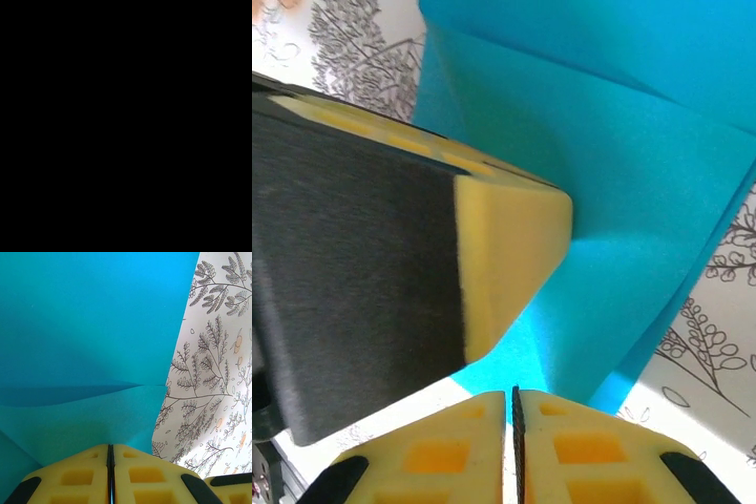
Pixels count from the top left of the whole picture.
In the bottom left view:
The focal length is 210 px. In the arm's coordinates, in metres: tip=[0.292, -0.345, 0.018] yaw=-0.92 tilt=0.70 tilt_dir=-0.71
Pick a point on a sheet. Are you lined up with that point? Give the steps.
Sheet: pixel (231, 383)
Going straight down, the gripper lands at: (107, 450)
Offset right in the picture ≈ 0.129 m
Offset up in the picture ≈ 0.002 m
Picture right, in the arm's axes = (cos(yaw), sin(yaw)) = (cos(-0.92), sin(-0.92)) = (0.606, -0.796)
Picture up, in the arm's axes = (-sin(yaw), cos(yaw)) = (0.796, 0.606)
Move = offset right * picture right + offset up * picture up = 0.129 * (0.606, -0.796) + 0.002 * (0.796, 0.606) = (0.080, -0.101) m
Target = tip + move = (0.292, -0.345) + (0.080, -0.101) = (0.372, -0.446) m
Length of the move = sqrt(0.080^2 + (-0.101)^2) = 0.129 m
Lined up (within 0.02 m)? 0.129 >= 0.02, so no
